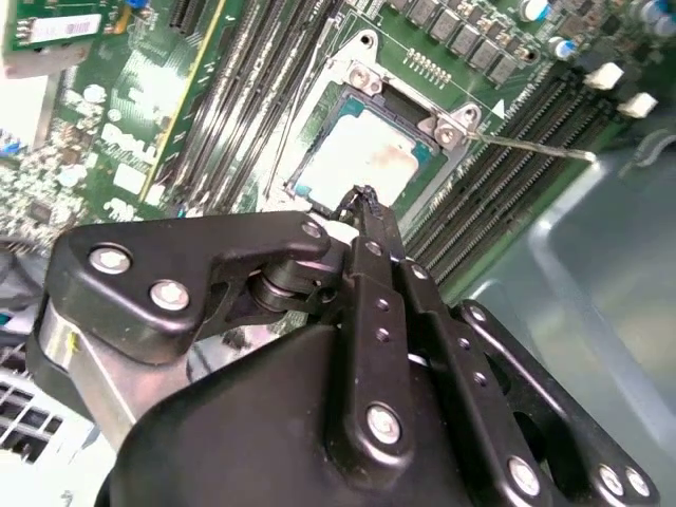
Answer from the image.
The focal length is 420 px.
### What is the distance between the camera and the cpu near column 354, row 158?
The camera is 19.3 centimetres from the cpu near column 354, row 158.

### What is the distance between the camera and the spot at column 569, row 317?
The camera is 17.0 centimetres from the spot at column 569, row 317.

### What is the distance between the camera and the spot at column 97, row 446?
The camera is 19.6 centimetres from the spot at column 97, row 446.

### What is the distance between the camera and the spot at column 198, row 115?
The camera is 18.8 centimetres from the spot at column 198, row 115.

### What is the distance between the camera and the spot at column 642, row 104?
The camera is 16.7 centimetres from the spot at column 642, row 104.

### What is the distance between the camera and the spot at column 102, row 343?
The camera is 7.1 centimetres from the spot at column 102, row 343.

